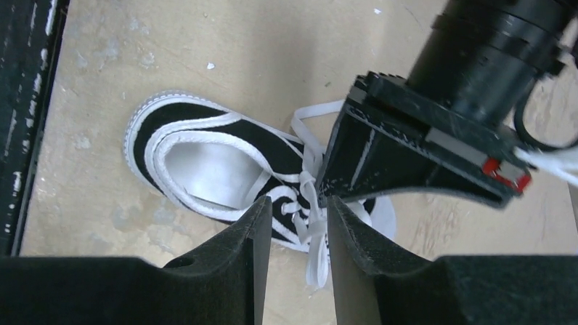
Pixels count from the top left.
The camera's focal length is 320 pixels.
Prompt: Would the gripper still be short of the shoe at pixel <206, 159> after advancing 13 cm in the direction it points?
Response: No.

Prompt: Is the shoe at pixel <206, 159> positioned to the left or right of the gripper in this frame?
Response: Left.

